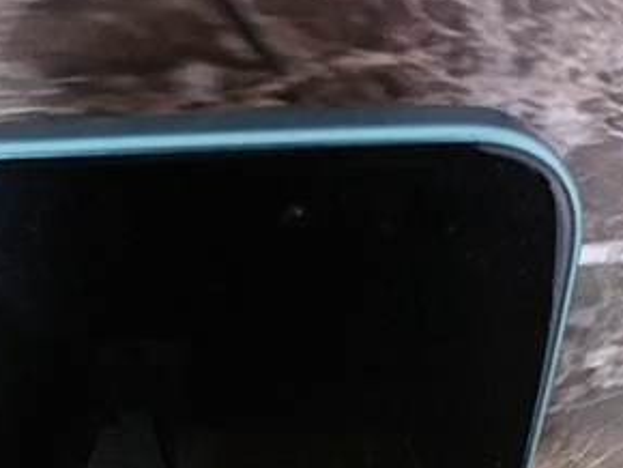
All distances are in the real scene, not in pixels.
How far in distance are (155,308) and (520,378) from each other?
1.61 inches

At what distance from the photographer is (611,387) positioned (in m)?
0.12

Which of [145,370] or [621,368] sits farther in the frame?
[621,368]

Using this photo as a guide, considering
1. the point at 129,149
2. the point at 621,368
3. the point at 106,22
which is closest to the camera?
the point at 129,149

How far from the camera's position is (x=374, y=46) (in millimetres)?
93

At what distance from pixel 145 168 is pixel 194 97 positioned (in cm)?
2.8

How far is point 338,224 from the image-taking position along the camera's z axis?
0.07 meters

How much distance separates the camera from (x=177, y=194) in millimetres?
69

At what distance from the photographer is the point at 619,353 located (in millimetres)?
114

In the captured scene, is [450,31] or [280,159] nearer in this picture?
[280,159]

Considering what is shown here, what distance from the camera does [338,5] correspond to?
9.1 centimetres

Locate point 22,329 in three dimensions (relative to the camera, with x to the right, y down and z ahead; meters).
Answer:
(-0.030, 0.011, 0.074)

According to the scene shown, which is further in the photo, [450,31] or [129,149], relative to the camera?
[450,31]

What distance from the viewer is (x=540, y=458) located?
12.0cm

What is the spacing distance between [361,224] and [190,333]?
0.069ft

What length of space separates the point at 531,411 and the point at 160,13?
0.07m

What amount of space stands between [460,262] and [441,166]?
0.01 meters

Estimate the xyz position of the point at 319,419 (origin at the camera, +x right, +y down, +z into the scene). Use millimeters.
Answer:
(1, 21, 80)

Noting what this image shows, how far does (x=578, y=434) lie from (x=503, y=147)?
7.1cm

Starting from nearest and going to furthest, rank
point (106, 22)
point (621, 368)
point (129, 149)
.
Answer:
1. point (129, 149)
2. point (106, 22)
3. point (621, 368)

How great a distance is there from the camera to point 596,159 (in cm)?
10.1

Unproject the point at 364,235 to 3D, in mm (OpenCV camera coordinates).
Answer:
(5, 0, 72)

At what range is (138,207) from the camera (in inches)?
2.74
